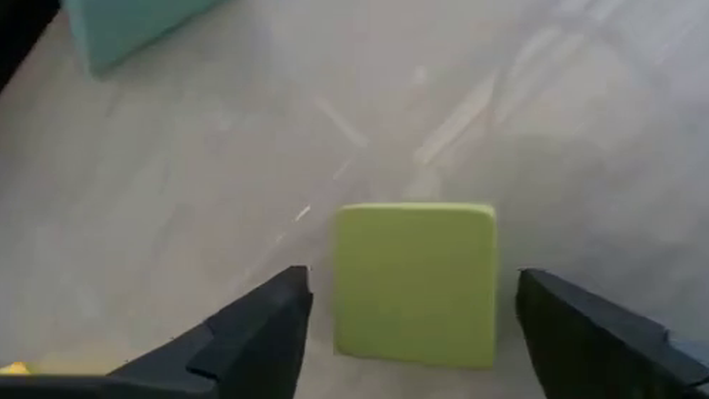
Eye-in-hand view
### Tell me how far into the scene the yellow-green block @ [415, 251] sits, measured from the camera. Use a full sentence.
In this image, the depth of the yellow-green block @ [415, 251] is roughly 3.4 inches.

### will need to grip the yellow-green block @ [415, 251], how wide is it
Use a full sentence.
The yellow-green block @ [415, 251] is approximately 1.2 inches in width.

